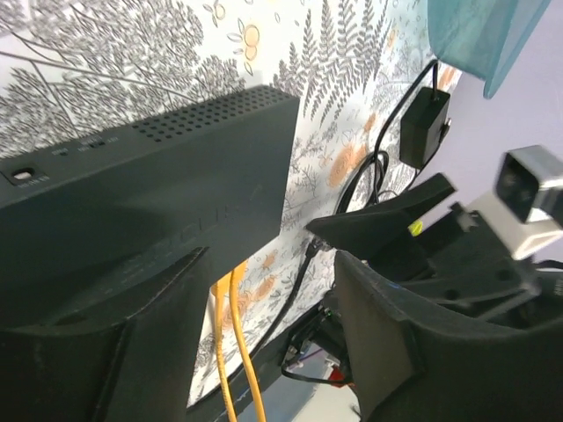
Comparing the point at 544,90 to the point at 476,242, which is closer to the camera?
the point at 476,242

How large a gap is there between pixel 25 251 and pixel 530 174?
0.26 meters

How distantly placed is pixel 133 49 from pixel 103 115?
0.03 m

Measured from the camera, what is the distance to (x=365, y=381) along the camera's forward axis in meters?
0.10

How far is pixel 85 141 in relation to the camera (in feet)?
0.41

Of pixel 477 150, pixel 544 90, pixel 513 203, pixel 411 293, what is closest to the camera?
pixel 411 293

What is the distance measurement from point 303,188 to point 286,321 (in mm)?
214

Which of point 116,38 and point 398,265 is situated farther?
point 398,265

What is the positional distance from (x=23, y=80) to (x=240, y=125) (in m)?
0.08

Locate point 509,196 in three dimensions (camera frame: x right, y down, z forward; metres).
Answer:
(0.161, -0.012, 0.234)

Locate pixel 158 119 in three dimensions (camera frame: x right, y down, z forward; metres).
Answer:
(-0.048, -0.040, 0.144)

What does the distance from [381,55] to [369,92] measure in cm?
3.2

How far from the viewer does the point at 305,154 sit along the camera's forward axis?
0.27 m

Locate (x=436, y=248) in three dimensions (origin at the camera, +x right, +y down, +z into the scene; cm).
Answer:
(12.6, 2.7, 26.8)

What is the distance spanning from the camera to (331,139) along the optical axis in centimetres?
29.7

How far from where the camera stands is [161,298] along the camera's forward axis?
0.288 feet

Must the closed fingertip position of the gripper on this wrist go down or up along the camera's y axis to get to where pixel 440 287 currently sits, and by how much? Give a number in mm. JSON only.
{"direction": "down", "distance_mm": 29}

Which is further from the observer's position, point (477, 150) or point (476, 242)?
point (477, 150)

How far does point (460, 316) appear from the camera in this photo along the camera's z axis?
3.11 inches

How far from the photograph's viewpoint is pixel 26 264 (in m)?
0.11

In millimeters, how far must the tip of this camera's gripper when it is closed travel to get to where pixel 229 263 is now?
62

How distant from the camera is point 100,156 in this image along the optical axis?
0.383 feet

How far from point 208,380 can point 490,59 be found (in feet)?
1.32

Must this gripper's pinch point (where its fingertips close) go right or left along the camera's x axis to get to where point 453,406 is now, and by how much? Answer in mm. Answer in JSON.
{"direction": "right", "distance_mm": 31}

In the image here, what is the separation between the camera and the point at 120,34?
121 mm

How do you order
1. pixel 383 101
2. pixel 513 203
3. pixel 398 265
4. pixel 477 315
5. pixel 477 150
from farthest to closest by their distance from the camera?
1. pixel 477 150
2. pixel 383 101
3. pixel 398 265
4. pixel 513 203
5. pixel 477 315

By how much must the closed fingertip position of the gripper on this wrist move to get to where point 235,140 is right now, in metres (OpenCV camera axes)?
(-0.016, -0.052, 0.007)
